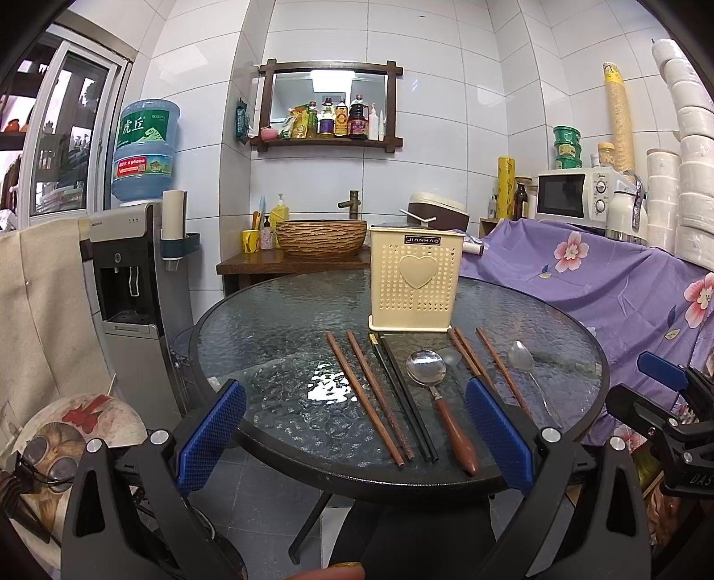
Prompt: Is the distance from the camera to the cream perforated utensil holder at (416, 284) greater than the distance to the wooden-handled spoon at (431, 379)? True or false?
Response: True.

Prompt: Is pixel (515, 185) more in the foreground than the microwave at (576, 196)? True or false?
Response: False.

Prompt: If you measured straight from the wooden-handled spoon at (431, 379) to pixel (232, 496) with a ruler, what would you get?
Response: 34.6 inches.

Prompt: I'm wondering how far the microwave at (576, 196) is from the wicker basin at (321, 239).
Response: 41.9 inches.

